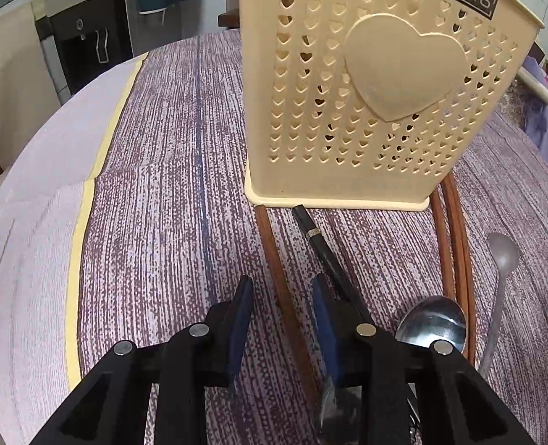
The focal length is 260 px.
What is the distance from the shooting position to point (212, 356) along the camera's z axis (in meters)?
0.064

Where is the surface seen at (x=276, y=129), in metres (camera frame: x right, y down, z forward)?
(0.001, -0.043, 0.113)

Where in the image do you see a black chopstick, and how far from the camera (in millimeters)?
(325, 249), 139 millimeters

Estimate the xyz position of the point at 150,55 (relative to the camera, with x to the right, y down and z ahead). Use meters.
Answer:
(-0.200, -0.263, 0.311)

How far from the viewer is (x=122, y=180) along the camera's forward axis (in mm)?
163

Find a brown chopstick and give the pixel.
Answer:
(279,270)

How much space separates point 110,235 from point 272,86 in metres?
0.130

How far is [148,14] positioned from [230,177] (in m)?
0.615

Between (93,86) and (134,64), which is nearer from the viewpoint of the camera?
(93,86)

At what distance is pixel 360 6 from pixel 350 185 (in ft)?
0.334

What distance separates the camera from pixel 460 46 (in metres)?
0.064

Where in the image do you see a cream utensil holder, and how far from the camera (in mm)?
(371, 94), 92 mm

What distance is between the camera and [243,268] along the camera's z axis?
136mm

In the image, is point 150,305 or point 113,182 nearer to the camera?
point 150,305

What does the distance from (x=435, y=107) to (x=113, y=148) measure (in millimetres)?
235

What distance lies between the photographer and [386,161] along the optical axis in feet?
0.420

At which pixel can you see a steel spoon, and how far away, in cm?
(434, 321), 10.0 cm

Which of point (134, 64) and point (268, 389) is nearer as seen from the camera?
point (268, 389)

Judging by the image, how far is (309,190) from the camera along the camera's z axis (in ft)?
0.496

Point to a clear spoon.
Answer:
(500,261)

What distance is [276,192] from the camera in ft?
0.502

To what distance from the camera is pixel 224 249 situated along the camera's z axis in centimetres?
14.1
